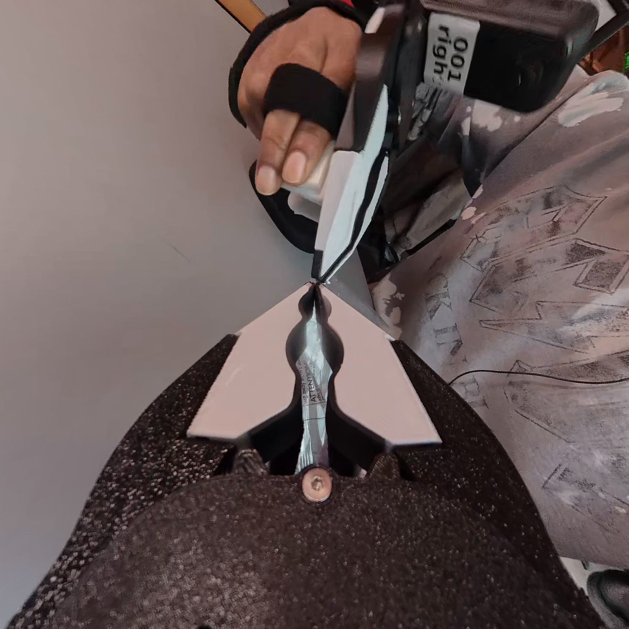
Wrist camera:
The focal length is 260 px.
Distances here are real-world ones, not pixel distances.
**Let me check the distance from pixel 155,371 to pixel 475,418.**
16.0 cm

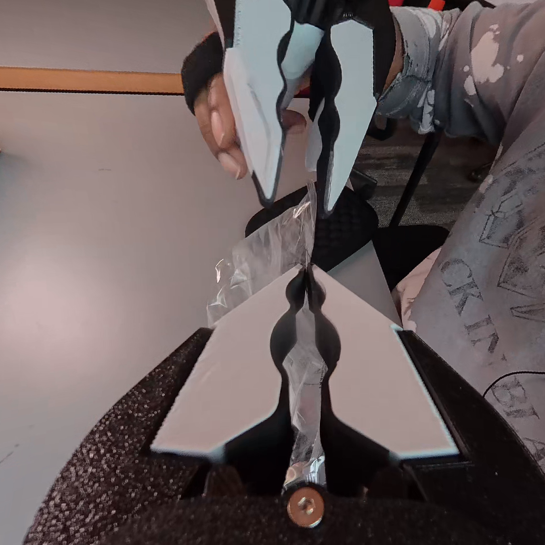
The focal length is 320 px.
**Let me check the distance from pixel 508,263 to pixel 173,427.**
29.6 cm

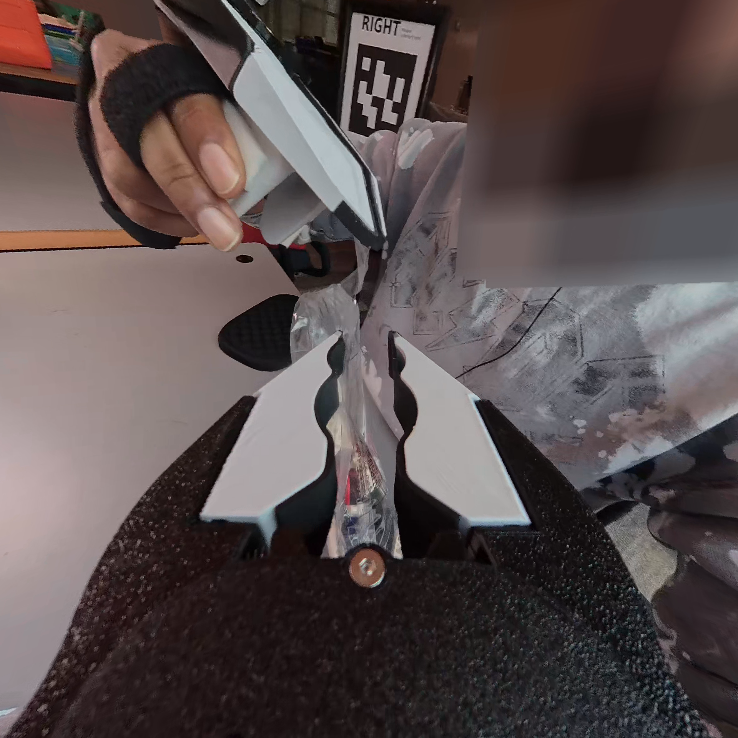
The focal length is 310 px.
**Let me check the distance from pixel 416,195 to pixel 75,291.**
54.5 cm

